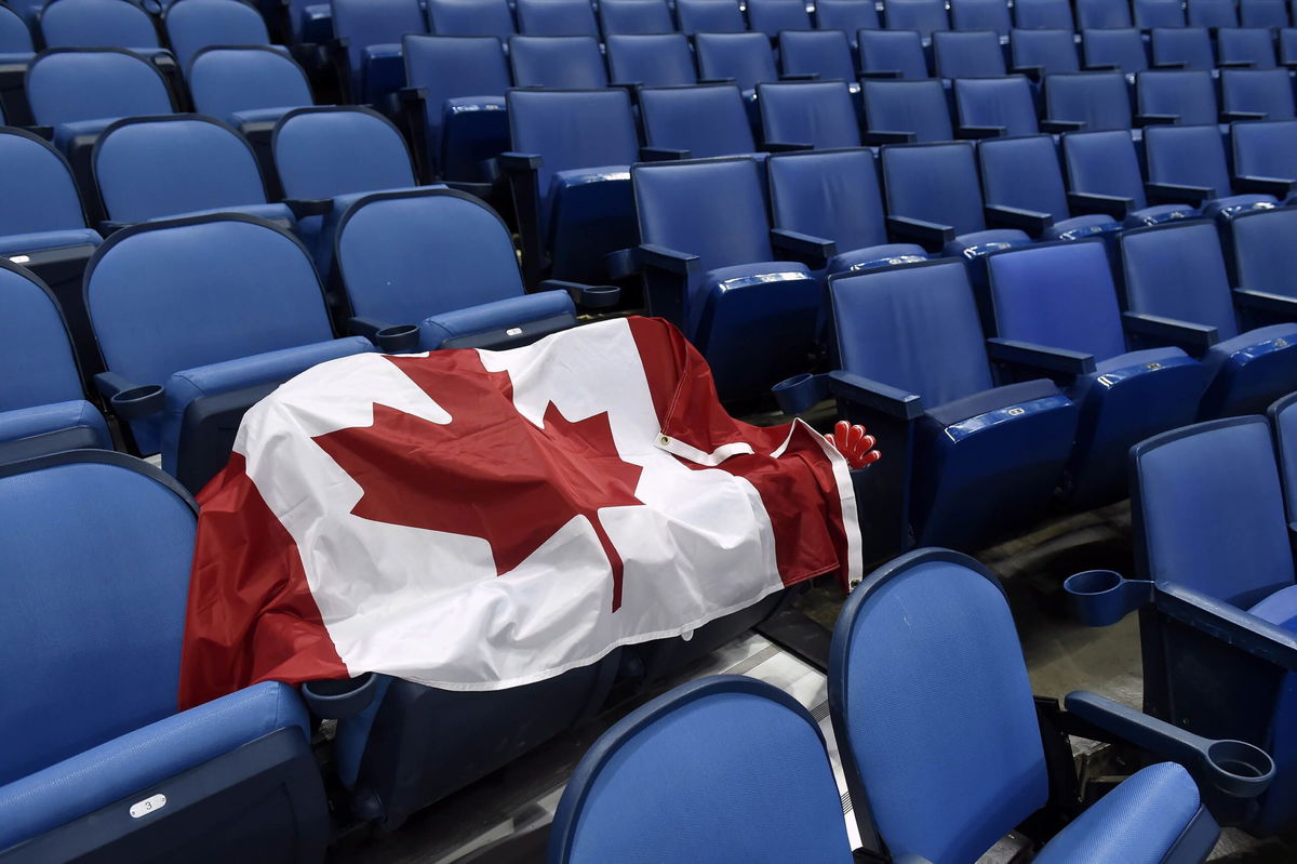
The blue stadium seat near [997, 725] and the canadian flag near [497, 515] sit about 0.94 m from each other.
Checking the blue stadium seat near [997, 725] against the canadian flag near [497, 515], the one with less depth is the blue stadium seat.
